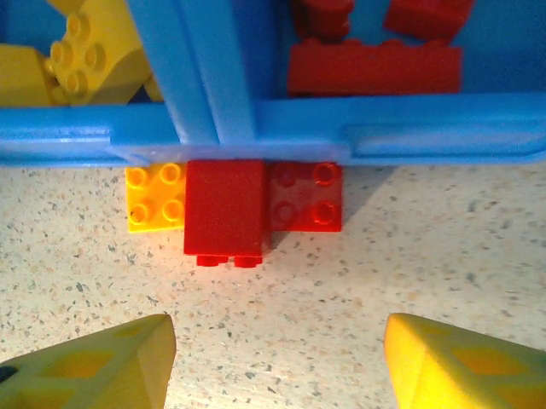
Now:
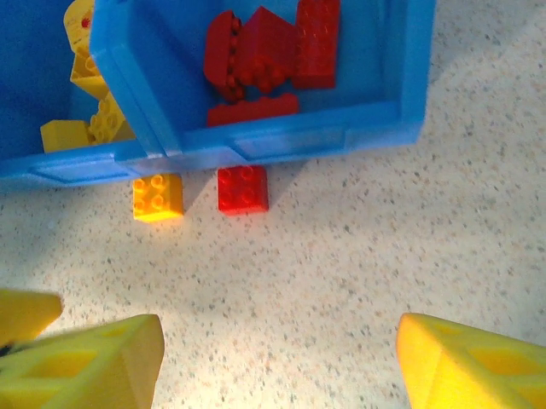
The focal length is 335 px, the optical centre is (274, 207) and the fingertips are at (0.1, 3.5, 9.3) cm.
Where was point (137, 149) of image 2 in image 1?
[161, 125]
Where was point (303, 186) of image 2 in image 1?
[405, 203]
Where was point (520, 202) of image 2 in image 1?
out of view
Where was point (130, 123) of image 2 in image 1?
[161, 77]
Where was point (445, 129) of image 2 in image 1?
out of view
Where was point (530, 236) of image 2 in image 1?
out of view
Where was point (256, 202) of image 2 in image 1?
[336, 224]
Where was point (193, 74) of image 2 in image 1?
out of view
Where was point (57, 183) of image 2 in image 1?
out of view
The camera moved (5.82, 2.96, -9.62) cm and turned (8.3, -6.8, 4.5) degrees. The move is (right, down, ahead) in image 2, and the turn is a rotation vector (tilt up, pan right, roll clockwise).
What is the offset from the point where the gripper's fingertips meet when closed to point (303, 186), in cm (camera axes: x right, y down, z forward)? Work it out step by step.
Same point in image 1: (405, 203)
Lens distortion: small
With the camera's turn undone = (405, 203) rotated by (-8.3, 6.8, -4.5) degrees = (456, 240)
Shift in x = 456 − 303 = 153 px
Pixels from centre = 456 − 274 = 182 px
Depth = (focal length × move right − pixels from centre × move ahead) ÷ shift = (335 × 5.82 − 182 × (-9.62)) ÷ 153 = (1949.7 − (-1750.84)) ÷ 153 = 3700.54 ÷ 153 = 24.2 cm
Right of the camera = (x − centre x) × depth ÷ focal length = (303 − 274) × 24.2 ÷ 335 = 2.1 cm
Down from the camera = (y − centre y) × depth ÷ focal length = (186 − 207) × 24.2 ÷ 335 = -1.5 cm
Offset = (right, down, depth) − fingertips = (2.1, -1.5, 24.2) − (0.1, 3.5, 9.3) = (2.0, -5.0, 14.9) cm
Between the fingers? no
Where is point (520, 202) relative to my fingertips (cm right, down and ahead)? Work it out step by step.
Same point in image 1: out of view, so can't triangulate
Depth ≈ 20.4 cm
Right of the camera ≈ 15.2 cm
Down from the camera ≈ -0.3 cm
Offset = (right, down, depth) − fingertips = (15.2, -0.3, 20.4) − (0.1, 3.5, 9.3) = (15.1, -3.8, 11.1) cm
Between the fingers? no
